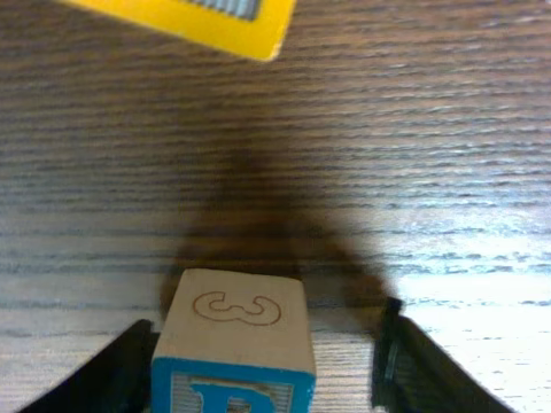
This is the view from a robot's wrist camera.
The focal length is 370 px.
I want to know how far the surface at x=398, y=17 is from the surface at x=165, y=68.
4.7 cm
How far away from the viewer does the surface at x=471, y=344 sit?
10.3 cm
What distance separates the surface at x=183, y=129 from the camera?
7.9 cm
